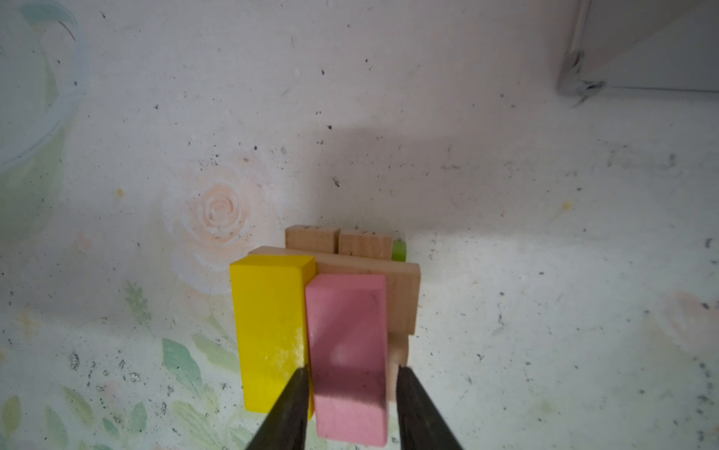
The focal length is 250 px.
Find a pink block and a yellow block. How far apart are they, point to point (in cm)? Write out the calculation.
Pink block: pixel (347, 330), depth ≈ 9.0 cm
Yellow block: pixel (268, 330), depth ≈ 9.7 cm
Difference in the image plane ≈ 3.0 cm
Depth difference = 9.7 - 9.0 = 0.7 cm
Straight-line distance = √(difference in the image plane² + depth difference²) = √(3.0² + 0.7²) = 3.1 cm
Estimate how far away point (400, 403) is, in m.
0.08
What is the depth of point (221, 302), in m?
0.19
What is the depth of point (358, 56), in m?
0.14
